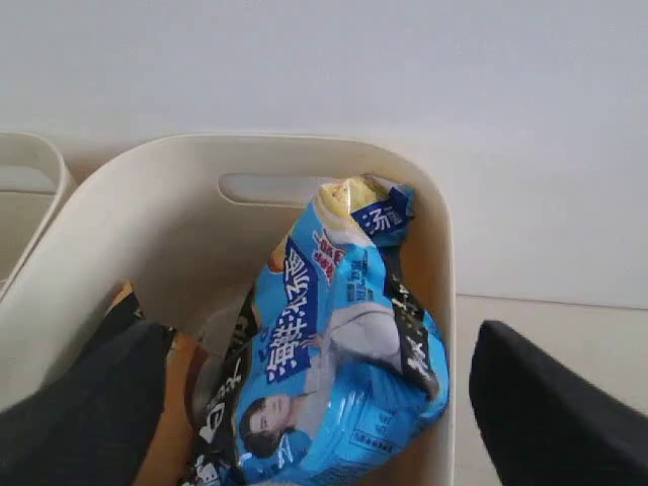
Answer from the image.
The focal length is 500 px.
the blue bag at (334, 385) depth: 15.8 centimeters
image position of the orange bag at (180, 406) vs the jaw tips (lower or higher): lower
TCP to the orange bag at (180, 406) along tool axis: 8.7 centimeters
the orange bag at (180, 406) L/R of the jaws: left
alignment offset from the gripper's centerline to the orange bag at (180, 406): 6.4 centimeters to the left, then 9.0 centimeters down
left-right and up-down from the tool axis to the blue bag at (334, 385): 0.5 centimeters to the right, then 3.2 centimeters down
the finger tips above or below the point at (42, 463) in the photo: above
